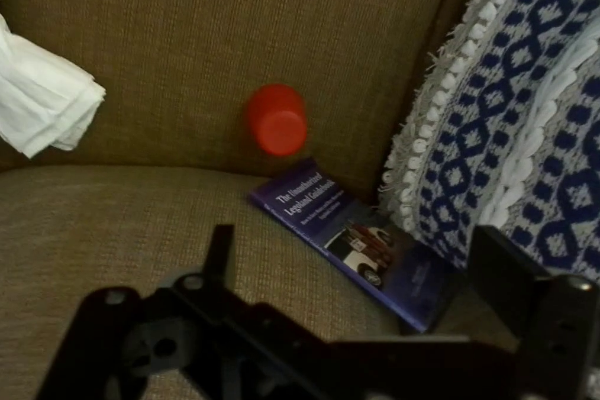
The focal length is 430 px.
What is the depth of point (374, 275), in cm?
45.0
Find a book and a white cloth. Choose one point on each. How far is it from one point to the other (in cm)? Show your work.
Book: pixel (394, 267), depth ≈ 47.8 cm
White cloth: pixel (29, 91), depth ≈ 47.6 cm
Difference across the image ≈ 44.6 cm
Depth difference = 47.8 − 47.6 = 0.2 cm
Distance = √(difference across the image² + depth difference²) = √(44.6² + 0.2²) = 44.6 cm
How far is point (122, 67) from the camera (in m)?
0.521
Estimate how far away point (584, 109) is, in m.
0.327
